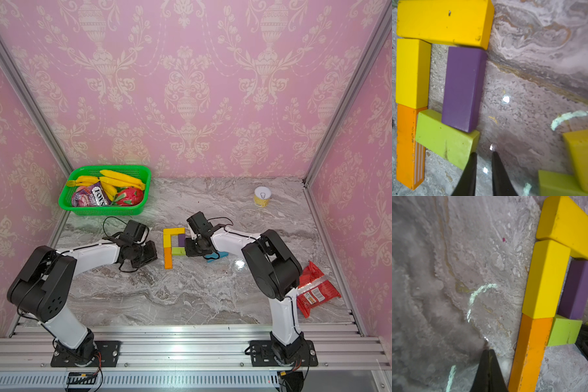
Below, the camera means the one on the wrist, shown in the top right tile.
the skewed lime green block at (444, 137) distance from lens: 9.4 cm.
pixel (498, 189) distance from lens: 6.1 cm.
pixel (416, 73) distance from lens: 9.7 cm.
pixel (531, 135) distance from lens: 8.8 cm.
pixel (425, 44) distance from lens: 9.9 cm.
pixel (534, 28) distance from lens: 8.0 cm.
